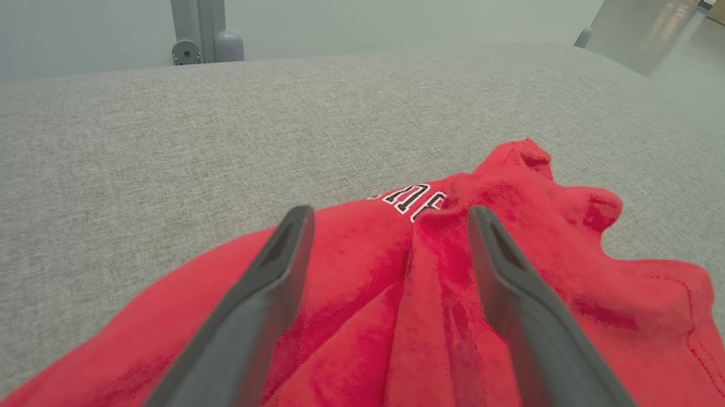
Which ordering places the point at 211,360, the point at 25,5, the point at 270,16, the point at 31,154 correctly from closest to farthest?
the point at 211,360
the point at 31,154
the point at 25,5
the point at 270,16

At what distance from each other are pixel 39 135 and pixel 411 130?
7.26 inches

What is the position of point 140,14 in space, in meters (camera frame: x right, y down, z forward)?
(-0.273, -0.233, 0.471)

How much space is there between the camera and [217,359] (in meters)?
0.067

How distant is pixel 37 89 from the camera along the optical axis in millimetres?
191

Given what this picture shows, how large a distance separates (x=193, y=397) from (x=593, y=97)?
38.0 cm

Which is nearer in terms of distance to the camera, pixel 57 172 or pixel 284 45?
pixel 57 172

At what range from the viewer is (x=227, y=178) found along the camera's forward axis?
0.565 feet

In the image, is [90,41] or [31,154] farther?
[90,41]

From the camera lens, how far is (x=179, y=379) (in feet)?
0.208

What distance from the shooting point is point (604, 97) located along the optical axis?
33.8 centimetres

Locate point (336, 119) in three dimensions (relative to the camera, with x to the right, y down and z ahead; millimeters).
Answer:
(-14, -48, 219)

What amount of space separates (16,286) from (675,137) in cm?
43.0

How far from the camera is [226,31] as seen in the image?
0.540m

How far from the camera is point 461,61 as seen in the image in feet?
1.061

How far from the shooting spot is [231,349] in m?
0.069

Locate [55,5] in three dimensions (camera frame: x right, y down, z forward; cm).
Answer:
(-34.1, -22.0, 41.9)

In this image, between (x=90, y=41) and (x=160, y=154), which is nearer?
(x=160, y=154)

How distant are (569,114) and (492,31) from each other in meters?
0.612

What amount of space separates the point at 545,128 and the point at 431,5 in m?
0.528

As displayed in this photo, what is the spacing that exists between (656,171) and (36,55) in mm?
638

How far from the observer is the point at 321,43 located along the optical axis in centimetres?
64.5

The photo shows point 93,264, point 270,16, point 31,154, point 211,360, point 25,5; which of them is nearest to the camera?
point 211,360
